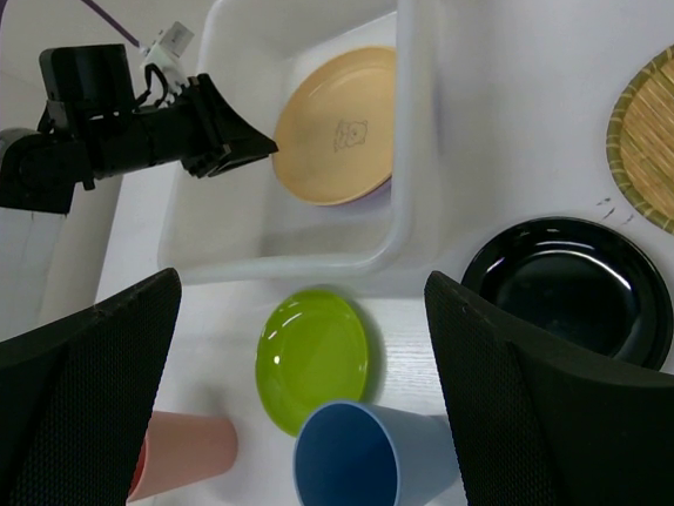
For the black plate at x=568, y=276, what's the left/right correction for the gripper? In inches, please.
My estimate is 8 in right.
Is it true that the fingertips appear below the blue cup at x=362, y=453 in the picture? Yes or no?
No.
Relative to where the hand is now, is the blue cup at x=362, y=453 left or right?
For the blue cup at x=362, y=453, it's right.
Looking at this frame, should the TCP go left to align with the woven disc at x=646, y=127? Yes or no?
No
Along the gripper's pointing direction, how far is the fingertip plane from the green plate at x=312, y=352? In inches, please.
5 in.
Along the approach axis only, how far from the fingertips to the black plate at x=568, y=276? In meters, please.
The black plate at x=568, y=276: 0.12 m.
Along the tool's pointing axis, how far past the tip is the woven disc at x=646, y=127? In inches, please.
Looks like 8 in.
